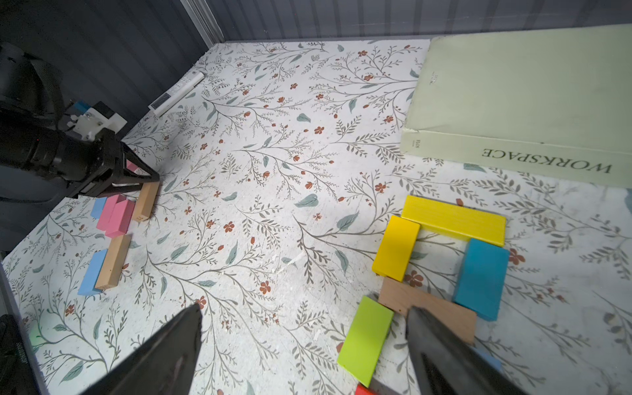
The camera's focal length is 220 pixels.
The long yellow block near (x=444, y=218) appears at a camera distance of 22.8 cm.
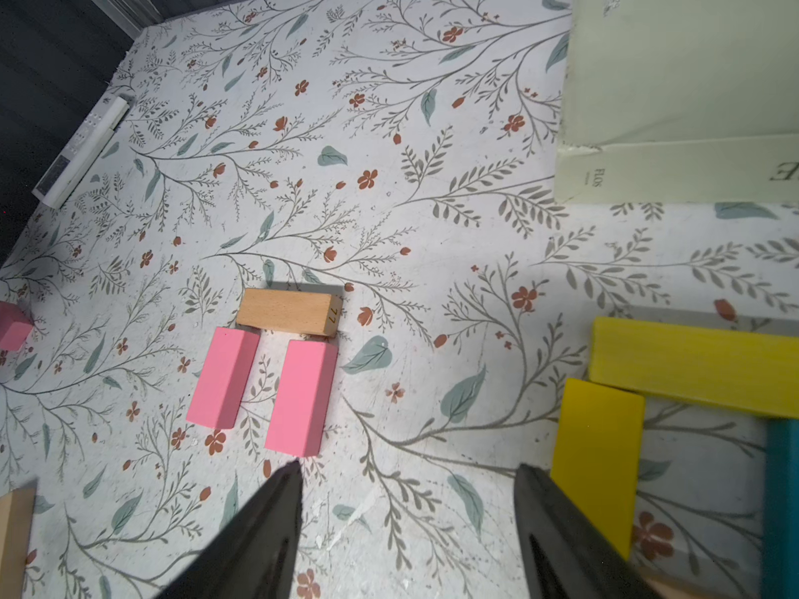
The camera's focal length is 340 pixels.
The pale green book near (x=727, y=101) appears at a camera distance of 13.9 cm.
